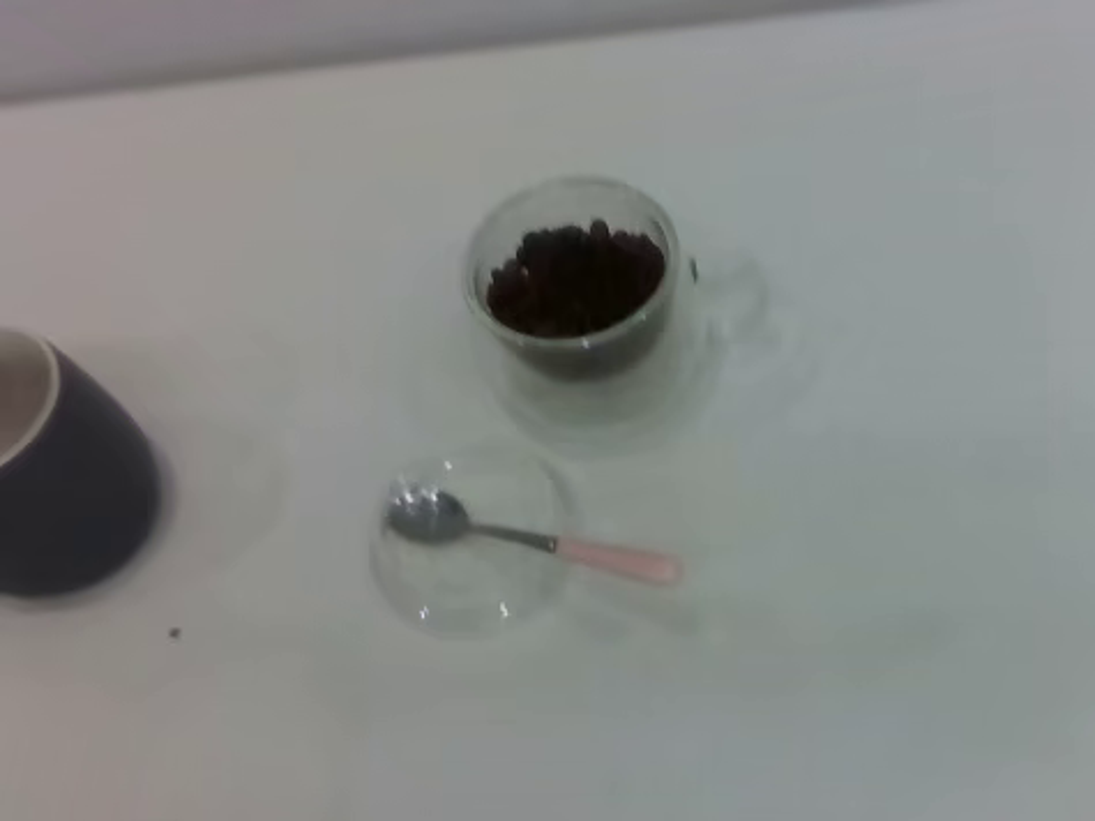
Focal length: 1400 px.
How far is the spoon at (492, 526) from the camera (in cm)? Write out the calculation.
Physical size ≈ 12.6 cm
Edge pixels: (388, 508), (677, 559)
Apparent size = √((677 − 388)² + (559 − 508)²) = 293 px
Depth = focal length × physical size / apparent size = 1400 × 12.6 / 293 = 60.2 cm
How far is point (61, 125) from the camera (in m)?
0.723
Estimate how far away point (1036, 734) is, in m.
0.523
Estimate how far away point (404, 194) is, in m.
0.679
